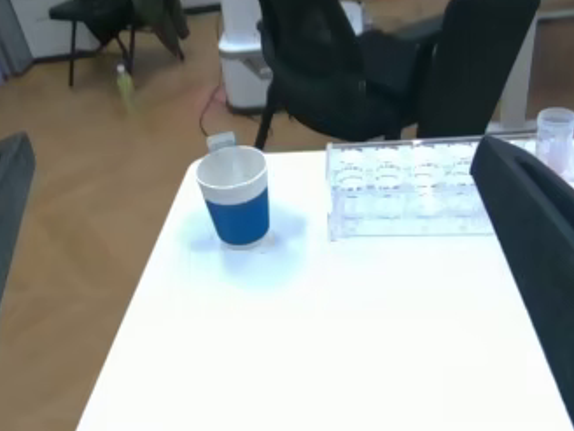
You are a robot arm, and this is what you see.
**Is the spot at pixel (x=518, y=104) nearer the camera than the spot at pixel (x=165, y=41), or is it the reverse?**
the spot at pixel (x=518, y=104)

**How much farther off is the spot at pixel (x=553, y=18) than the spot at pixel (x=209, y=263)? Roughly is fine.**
around 7ft

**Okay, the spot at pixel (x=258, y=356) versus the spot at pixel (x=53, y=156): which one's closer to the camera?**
the spot at pixel (x=258, y=356)

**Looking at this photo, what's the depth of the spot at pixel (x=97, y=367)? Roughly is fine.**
around 5ft

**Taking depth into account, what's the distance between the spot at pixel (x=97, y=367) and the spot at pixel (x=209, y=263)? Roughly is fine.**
around 3ft

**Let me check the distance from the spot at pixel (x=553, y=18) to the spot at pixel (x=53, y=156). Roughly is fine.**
around 8ft

